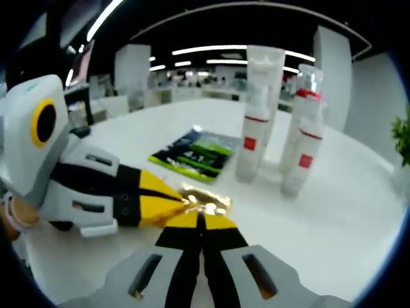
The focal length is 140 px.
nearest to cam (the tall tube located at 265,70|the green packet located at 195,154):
The tall tube.
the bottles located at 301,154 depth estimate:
4.8 inches.
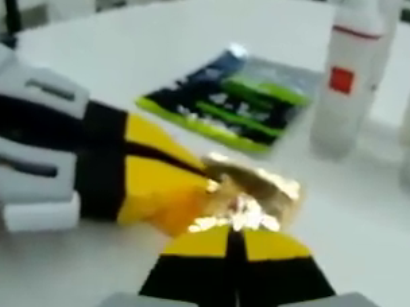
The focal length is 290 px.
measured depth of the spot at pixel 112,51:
13.7 inches.
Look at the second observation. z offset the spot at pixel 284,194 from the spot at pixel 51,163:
1.7 inches.
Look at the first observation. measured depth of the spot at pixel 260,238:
4.1 inches.
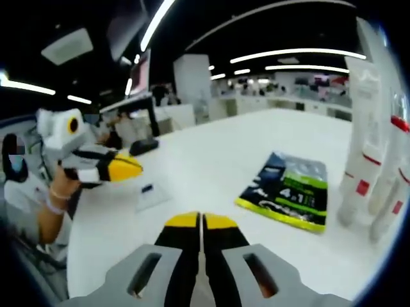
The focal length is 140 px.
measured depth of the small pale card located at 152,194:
8.0 inches.
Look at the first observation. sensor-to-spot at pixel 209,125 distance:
15.4 inches.
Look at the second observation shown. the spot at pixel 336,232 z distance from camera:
5.4 inches.
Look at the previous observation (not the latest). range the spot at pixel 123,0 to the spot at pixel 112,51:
141.3 inches.
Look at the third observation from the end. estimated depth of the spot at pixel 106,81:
130.2 inches.
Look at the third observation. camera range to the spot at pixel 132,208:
6.8 inches.
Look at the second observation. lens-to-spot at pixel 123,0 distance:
128.8 inches.
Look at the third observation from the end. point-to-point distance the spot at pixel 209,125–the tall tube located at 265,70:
9.9 inches.
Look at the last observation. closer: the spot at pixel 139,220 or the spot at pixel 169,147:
The spot at pixel 139,220.
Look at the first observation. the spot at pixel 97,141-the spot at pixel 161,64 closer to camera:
The spot at pixel 97,141.
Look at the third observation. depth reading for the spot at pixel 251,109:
101.5 inches.
